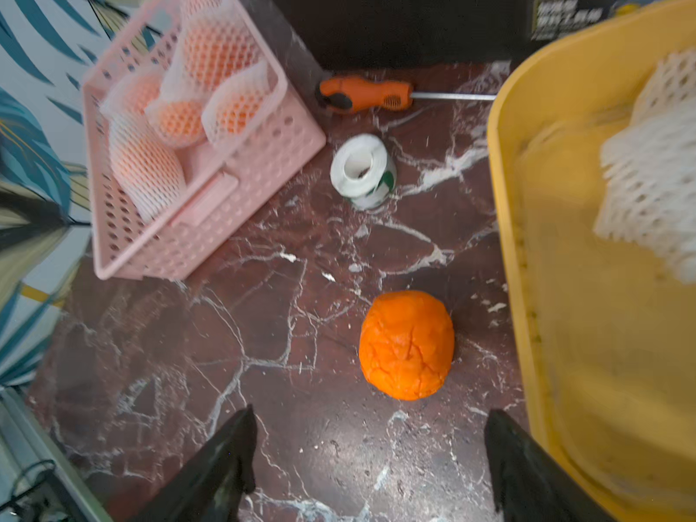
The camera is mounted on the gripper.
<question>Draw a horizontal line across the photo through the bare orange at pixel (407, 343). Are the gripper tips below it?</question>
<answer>yes</answer>
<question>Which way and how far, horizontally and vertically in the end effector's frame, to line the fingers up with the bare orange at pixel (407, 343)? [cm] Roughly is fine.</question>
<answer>2 to the right, then 3 down</answer>
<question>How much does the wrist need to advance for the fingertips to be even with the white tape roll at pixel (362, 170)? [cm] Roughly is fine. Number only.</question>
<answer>20</answer>
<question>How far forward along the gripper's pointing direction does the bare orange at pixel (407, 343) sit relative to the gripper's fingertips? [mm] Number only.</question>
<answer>69</answer>
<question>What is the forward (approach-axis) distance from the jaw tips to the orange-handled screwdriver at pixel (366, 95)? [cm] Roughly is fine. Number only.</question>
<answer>25</answer>
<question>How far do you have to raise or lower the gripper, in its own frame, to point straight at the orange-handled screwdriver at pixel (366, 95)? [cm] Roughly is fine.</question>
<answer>9 up</answer>
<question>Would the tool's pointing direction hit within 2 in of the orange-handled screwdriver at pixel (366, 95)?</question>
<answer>no</answer>
